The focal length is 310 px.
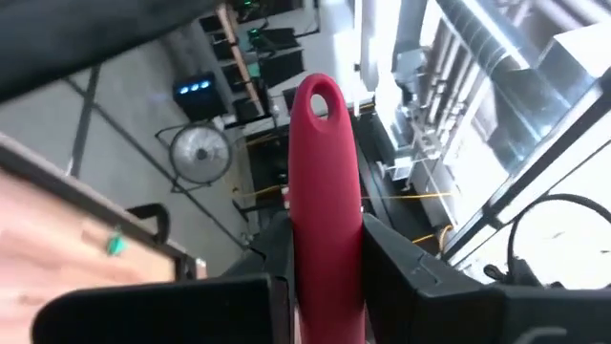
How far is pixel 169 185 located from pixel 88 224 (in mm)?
2478

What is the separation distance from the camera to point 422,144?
165.22 inches

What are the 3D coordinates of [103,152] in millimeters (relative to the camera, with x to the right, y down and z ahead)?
(-1319, -147, 1985)

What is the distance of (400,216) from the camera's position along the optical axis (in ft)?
16.21

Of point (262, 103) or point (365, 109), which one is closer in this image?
point (262, 103)

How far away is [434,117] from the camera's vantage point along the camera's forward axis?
3.77 metres

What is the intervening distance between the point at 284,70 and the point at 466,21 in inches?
103.71

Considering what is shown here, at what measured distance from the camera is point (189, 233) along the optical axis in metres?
2.95

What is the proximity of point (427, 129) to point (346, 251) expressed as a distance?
424.1cm

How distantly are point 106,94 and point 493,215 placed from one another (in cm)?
281.3

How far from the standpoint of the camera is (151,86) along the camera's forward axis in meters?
2.97

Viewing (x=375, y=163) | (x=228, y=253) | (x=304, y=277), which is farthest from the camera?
(x=375, y=163)

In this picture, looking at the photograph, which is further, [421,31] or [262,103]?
[262,103]

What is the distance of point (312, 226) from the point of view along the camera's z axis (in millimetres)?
96

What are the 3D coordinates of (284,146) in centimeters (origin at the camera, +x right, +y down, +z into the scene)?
(-42.1, -51.0, 557.1)

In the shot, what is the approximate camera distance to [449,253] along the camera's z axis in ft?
9.66

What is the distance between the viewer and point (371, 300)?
0.09 m

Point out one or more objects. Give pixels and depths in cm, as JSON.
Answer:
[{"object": "red handle", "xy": [324, 192], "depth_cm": 9.6}]
